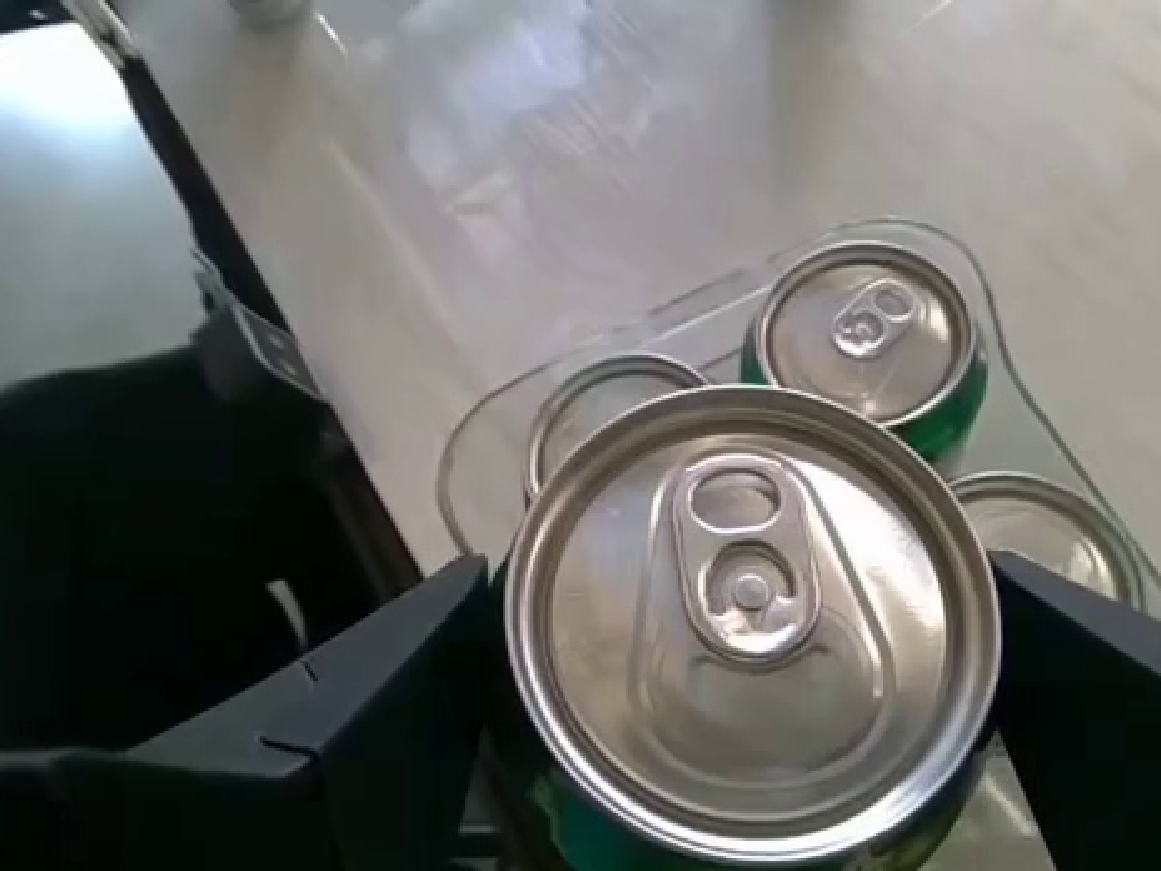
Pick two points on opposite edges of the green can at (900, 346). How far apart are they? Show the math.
Real size ≈ 6.1 cm
Opposite edges: (772, 291), (988, 384)
Size in the image = √((988 - 772)² + (384 - 291)²) = 235 px
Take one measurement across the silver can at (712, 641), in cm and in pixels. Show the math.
Real size ≈ 5.2 cm
Opposite edges: (509, 641), (999, 641)
Size in the image = 999 - 509 = 490 px
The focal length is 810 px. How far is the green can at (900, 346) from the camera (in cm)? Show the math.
Distance = focal length · real size / size in the image = 810 · 6.1 / 235 = 21.0 cm
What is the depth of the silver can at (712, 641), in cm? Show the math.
Distance = focal length · real size / size in the image = 810 · 5.2 / 490 = 8.6 cm
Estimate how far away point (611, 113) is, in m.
0.423
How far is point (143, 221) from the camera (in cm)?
46.6
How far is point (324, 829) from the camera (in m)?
0.063
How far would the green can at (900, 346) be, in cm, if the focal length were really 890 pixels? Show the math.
Distance = focal length · real size / size in the image = 890 · 6.1 / 235 = 23.1 cm
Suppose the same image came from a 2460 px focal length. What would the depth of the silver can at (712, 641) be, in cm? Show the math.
Distance = focal length · real size / size in the image = 2460 · 5.2 / 490 = 26.1 cm
